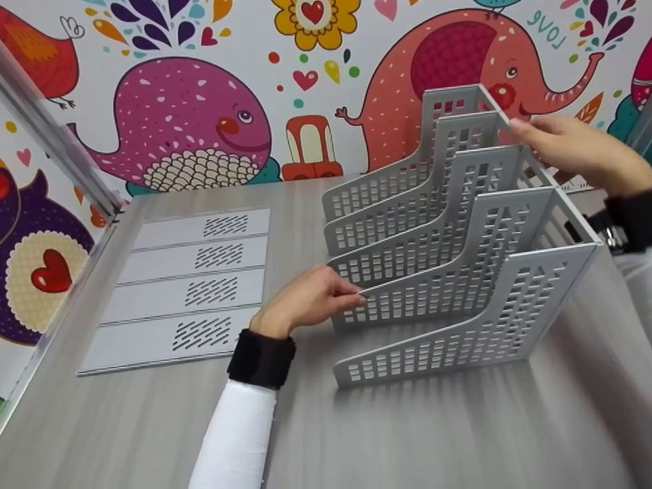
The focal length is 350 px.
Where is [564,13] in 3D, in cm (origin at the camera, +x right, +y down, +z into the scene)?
(40.6, -39.3, 55.2)

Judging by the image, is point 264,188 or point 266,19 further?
point 264,188

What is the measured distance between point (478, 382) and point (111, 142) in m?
0.811

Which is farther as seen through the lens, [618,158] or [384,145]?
[384,145]

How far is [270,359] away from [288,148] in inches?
19.30

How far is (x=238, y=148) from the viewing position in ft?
2.548

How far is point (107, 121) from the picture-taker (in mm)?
734

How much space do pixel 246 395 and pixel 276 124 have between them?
20.46 inches

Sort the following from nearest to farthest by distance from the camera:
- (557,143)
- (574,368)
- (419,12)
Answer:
(557,143), (574,368), (419,12)

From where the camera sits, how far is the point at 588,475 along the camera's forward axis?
0.385 meters

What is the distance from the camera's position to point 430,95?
1.702 feet

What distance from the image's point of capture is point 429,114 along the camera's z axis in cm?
54.7

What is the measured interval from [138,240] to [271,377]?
0.489 m

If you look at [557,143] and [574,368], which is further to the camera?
[574,368]

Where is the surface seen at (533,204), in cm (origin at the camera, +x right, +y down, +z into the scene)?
(23.0, -4.4, 36.7)

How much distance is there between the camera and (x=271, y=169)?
0.815 m

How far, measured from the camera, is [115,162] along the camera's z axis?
0.809 m

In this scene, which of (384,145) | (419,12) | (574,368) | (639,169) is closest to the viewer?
(639,169)

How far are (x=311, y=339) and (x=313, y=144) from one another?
1.359 feet

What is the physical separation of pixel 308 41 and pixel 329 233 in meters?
0.331

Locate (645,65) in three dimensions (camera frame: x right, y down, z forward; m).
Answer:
(0.615, -0.346, 0.607)

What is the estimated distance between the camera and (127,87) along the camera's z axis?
0.682 m

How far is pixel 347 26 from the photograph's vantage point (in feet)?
1.936
